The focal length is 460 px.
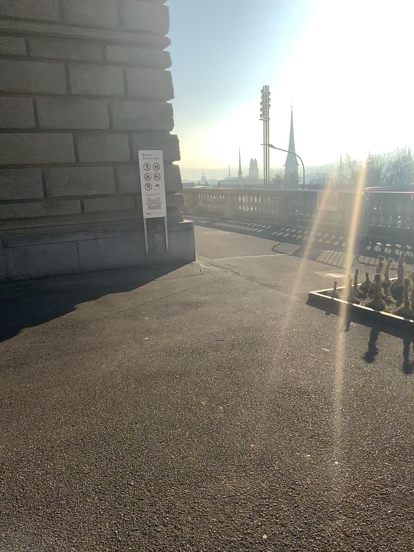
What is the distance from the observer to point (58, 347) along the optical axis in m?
4.21

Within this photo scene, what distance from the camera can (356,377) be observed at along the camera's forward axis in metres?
3.45

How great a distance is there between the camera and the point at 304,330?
14.8ft

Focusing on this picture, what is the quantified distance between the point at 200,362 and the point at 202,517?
179 centimetres

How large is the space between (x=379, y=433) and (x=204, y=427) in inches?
40.7

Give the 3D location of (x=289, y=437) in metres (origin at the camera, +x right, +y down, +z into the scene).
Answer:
(0.48, 0.98, 2.67)

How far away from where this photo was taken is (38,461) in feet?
8.28

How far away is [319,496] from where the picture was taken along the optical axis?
218 centimetres

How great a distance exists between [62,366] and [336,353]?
7.13 ft

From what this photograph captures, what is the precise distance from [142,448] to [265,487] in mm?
746

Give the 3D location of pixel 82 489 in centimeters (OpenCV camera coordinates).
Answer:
(-62, 109, 228)

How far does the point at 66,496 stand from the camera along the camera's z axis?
7.35 feet

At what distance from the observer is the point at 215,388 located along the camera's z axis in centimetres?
335

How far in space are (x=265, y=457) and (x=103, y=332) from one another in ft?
8.21

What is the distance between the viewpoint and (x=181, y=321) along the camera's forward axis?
4812 mm

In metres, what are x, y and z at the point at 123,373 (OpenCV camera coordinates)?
(-0.66, 0.82, 3.63)

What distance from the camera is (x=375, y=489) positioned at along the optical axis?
2.22 meters

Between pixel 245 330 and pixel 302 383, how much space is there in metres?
1.25
